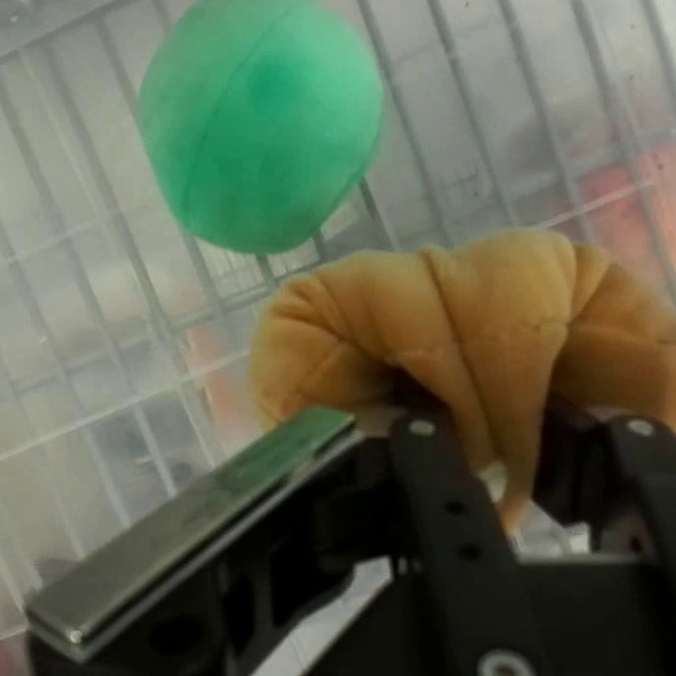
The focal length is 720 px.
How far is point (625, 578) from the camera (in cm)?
9.1
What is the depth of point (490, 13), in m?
0.230
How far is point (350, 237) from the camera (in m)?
0.243
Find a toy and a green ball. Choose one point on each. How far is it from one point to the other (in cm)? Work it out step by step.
Toy: pixel (493, 308), depth: about 14.7 cm
Green ball: pixel (265, 118), depth: about 18.5 cm
Offset across the image: about 7.1 cm
Depth offset = 18.5 - 14.7 = 3.8 cm
Straight-line distance = sqrt(offset across the image^2 + depth offset^2) = sqrt(7.1^2 + 3.8^2) = 8.1 cm
